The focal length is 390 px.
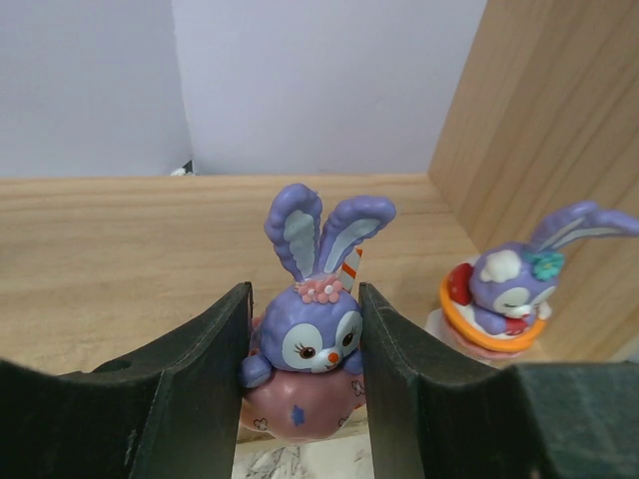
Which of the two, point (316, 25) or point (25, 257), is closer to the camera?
point (25, 257)

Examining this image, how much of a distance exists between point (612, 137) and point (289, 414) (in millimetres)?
182

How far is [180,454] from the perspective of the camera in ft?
0.23

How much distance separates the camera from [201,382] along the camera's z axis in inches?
3.28

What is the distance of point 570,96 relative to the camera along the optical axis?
195 mm

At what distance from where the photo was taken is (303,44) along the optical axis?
481mm

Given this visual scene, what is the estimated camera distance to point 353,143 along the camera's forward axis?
1.750 ft

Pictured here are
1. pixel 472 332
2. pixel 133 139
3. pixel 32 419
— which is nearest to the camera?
pixel 32 419

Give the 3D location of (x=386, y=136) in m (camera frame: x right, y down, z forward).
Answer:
(0.084, -0.140, 0.506)

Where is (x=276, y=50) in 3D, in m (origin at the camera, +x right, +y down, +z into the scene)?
(-0.059, -0.250, 0.501)

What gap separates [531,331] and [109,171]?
571 mm

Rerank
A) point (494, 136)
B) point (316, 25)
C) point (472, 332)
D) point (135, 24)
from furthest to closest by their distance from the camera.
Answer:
point (135, 24), point (316, 25), point (494, 136), point (472, 332)

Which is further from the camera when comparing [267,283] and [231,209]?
[231,209]

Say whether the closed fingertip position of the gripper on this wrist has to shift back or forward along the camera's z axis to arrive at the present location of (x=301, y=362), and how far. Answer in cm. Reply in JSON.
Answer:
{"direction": "back", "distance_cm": 3.3}

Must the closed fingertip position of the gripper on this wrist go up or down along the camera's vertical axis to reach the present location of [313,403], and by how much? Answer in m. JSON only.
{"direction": "down", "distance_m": 0.030}

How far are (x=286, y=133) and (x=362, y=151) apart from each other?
4.78 inches

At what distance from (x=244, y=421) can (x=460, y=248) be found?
201 millimetres

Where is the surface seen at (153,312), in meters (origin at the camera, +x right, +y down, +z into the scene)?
(-0.090, 0.037, 0.208)

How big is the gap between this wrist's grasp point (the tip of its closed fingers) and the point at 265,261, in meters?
0.10

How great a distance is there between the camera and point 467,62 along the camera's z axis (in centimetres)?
27.5

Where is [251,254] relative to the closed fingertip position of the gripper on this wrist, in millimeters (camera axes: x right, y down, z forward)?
(-38, -12, 97)

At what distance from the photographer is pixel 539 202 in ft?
0.72

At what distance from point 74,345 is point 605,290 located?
0.26 m

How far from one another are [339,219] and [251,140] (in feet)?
1.75

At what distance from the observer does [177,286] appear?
0.22 meters

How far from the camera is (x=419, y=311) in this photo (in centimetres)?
23.0

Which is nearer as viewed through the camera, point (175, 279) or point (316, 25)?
point (175, 279)
